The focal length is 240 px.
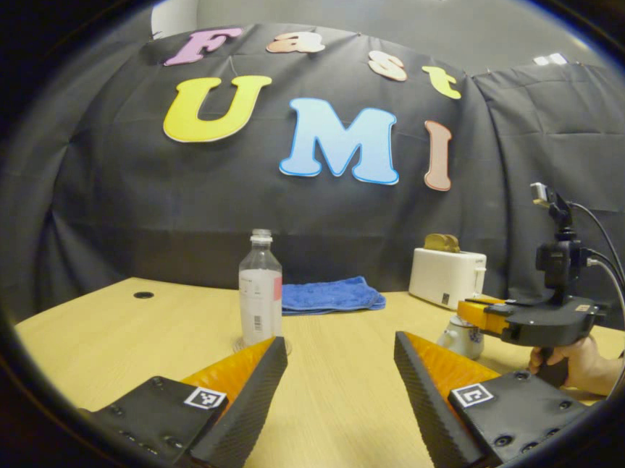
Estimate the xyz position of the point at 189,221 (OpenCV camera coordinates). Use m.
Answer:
(-0.361, -0.042, 0.609)

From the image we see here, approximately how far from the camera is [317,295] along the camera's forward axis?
56.6 centimetres

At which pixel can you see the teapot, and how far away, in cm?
(463, 337), 25.5 cm

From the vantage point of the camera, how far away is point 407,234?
2.380 ft

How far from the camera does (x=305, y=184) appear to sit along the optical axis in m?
0.665

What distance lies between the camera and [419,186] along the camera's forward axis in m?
0.730

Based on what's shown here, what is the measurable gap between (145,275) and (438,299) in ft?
2.909

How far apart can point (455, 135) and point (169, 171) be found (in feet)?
3.580

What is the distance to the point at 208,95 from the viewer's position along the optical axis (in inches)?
23.74

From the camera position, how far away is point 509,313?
181 mm

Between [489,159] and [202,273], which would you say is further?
[489,159]

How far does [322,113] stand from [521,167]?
0.861 m

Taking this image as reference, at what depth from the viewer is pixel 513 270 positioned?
63.9 centimetres

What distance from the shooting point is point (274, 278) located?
318mm

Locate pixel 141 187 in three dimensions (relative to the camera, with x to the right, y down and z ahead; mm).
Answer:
(-546, -166, 573)

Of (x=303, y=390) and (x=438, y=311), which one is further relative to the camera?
(x=438, y=311)

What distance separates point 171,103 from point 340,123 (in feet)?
2.012

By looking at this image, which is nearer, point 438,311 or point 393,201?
point 438,311
